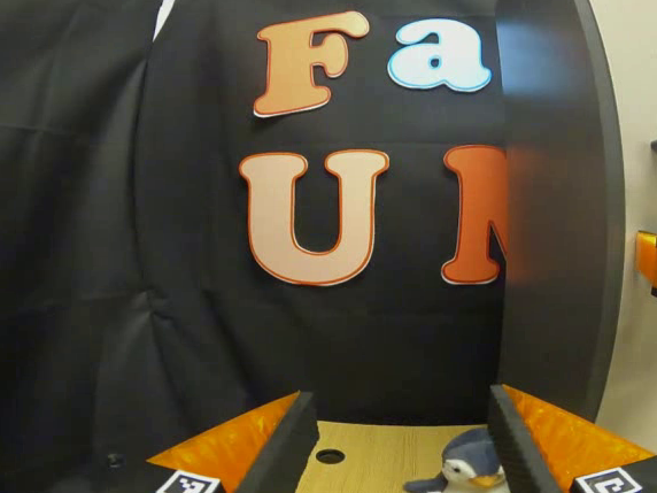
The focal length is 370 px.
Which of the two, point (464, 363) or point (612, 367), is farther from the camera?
point (464, 363)

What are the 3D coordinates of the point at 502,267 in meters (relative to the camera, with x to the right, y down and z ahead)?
(0.330, 0.048, 0.645)

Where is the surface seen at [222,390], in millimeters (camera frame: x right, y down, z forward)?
(-282, 407, 843)

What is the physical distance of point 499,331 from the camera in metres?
0.663

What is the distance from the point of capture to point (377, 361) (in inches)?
28.83

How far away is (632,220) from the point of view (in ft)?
0.686

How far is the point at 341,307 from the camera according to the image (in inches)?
29.19

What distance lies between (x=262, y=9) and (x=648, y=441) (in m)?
1.197

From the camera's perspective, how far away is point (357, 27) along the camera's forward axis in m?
0.723

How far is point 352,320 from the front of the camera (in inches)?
29.04

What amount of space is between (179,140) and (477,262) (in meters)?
0.737

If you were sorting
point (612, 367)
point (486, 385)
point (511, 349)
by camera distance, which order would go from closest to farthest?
1. point (612, 367)
2. point (511, 349)
3. point (486, 385)

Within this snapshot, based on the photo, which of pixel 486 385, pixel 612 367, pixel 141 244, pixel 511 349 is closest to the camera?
pixel 612 367

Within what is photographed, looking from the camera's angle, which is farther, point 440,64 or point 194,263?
point 194,263

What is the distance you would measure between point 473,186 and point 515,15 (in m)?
0.371

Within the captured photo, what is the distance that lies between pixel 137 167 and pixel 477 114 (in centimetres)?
79.7

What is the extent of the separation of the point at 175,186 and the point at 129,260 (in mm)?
222

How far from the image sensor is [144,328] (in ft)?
2.548

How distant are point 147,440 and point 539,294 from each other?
2.968ft

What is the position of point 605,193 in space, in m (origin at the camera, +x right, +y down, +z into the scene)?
(0.208, -0.045, 0.218)

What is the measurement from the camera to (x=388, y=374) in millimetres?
730

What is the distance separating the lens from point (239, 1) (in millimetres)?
785

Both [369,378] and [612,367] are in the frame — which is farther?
[369,378]
